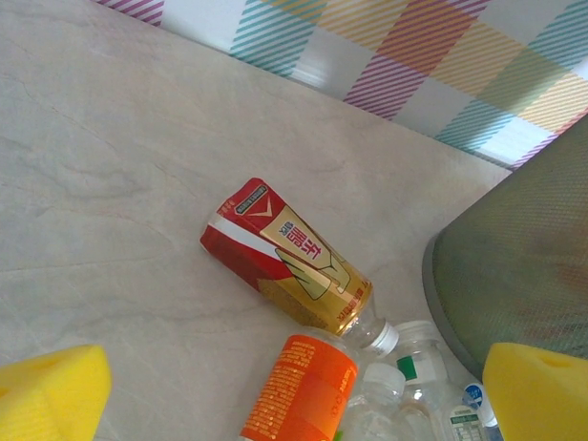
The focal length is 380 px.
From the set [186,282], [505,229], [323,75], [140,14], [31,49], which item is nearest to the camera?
[186,282]

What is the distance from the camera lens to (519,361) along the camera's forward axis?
80 mm

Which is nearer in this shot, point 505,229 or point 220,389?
point 220,389

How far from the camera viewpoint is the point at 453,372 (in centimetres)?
37.4

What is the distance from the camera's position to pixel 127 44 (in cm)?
41.6

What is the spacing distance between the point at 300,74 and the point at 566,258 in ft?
1.253

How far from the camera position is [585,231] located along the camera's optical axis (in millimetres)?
267

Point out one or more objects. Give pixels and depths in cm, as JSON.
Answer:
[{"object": "orange-label bottle", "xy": [301, 393], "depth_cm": 24.1}, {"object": "table", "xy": [108, 183], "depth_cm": 32.2}, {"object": "checked wall", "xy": [423, 40], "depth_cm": 47.7}, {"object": "bin", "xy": [528, 269], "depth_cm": 30.7}, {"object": "red-and-gold bottle", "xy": [284, 255], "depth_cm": 28.5}]

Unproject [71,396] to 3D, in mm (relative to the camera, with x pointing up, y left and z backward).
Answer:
(-37, 47, -77)

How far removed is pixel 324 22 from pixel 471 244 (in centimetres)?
31.2

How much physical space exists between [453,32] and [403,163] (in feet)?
0.567

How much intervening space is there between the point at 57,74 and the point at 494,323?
0.471 meters

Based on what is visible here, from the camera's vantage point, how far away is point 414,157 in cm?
54.3

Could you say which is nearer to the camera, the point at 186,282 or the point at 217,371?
the point at 217,371

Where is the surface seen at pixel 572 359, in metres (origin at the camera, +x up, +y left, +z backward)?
(-0.030, -0.059, -0.079)

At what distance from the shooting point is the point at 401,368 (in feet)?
1.043

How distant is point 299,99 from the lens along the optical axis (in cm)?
49.6

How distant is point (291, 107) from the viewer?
481mm
